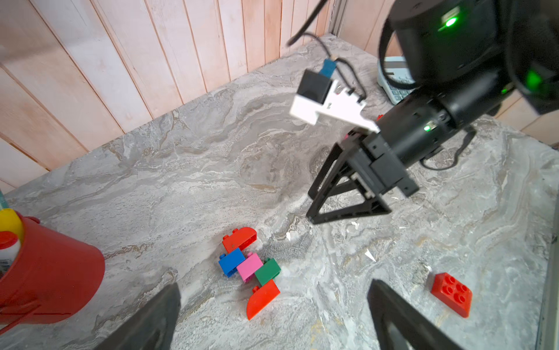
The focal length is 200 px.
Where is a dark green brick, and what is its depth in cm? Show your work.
Location: (268, 271)
Edges: (257, 278), (277, 264)
Apparent span = √((277 - 257)² + (278 - 264)²) = 24 px
Actual span ≈ 3.1 cm
Depth = focal length · actual span / apparent span = 200 · 3.1 / 24 = 25.8 cm
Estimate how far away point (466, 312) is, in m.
0.264
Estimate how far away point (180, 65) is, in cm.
41.6
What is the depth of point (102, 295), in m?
0.260
